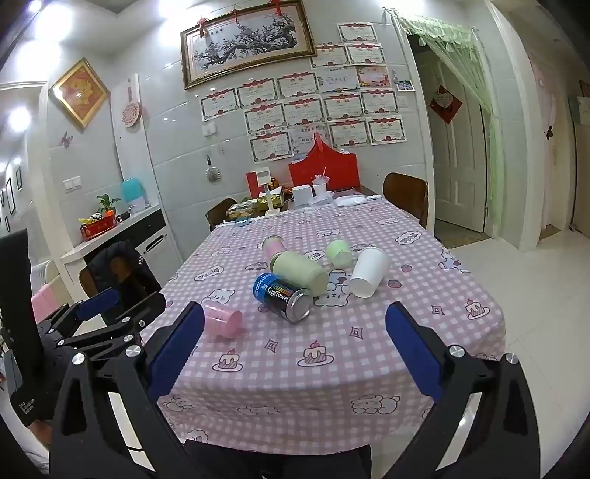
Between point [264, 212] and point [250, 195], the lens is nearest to point [264, 212].
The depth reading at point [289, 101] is 1.33 metres.
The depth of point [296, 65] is 1.22 metres.
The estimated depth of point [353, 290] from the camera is 0.43 metres.
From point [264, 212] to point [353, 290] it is 0.83 metres.
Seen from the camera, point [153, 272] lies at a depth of 1.39 metres.
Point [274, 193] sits 1.23 metres from the camera.
